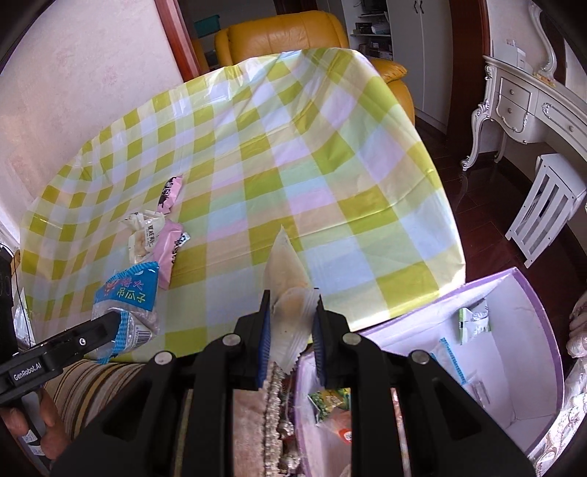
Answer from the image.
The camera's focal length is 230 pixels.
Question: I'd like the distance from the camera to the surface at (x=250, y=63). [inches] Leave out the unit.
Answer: 18.1

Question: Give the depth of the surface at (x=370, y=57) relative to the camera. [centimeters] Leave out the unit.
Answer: 88.0

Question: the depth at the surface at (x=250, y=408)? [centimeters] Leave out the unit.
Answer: 14.6

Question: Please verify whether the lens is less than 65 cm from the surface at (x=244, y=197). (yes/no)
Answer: Yes

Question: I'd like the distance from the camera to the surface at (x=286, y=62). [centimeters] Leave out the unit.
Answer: 43.4

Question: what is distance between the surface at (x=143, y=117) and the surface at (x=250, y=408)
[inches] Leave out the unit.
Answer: 28.2

